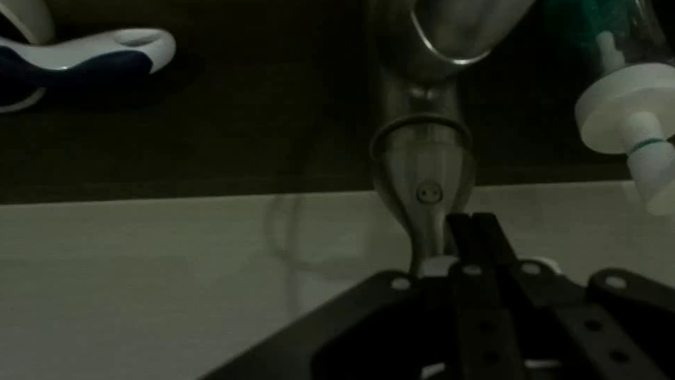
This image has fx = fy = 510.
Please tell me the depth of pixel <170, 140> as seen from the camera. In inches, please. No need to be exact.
Approximately 15 in
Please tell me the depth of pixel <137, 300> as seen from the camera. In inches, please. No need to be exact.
Approximately 13 in
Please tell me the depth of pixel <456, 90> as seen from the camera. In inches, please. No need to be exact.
Approximately 10 in
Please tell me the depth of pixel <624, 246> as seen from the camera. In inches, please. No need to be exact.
Approximately 13 in
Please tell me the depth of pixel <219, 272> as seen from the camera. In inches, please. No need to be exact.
Approximately 13 in
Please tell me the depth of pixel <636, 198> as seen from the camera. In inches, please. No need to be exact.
Approximately 13 in
